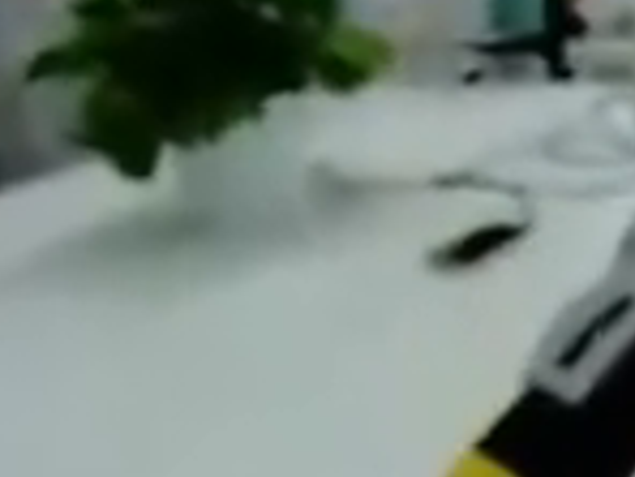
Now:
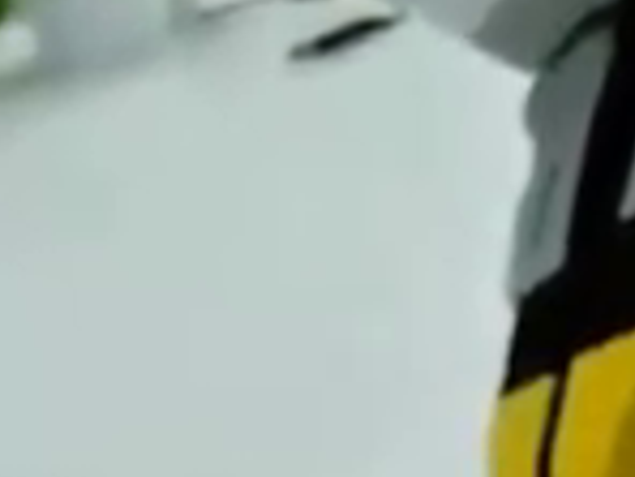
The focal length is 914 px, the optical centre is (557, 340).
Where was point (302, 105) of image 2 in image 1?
[440, 311]
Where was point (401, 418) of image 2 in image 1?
out of view
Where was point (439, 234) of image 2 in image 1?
out of view
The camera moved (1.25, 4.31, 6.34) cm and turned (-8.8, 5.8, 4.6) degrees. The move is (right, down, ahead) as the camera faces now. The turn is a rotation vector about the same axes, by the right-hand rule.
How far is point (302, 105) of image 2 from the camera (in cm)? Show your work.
Same point in image 1: (440, 311)
Lens distortion: too large to triangulate
Depth ≈ 52.2 cm
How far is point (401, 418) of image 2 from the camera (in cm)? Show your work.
Same point in image 1: out of view, so can't triangulate
Depth ≈ 24.0 cm
